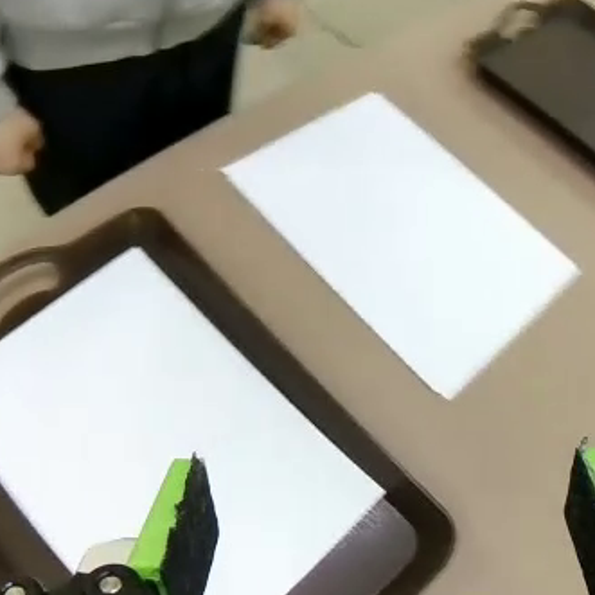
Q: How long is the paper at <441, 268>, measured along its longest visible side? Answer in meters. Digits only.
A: 0.302
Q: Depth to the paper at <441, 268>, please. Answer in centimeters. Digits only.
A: 60.5
